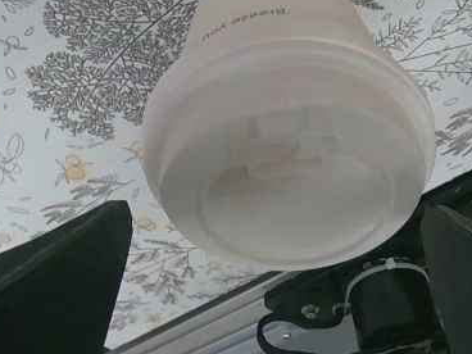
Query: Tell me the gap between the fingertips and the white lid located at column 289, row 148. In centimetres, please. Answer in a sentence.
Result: The distance from the fingertips to the white lid located at column 289, row 148 is 2.9 centimetres.
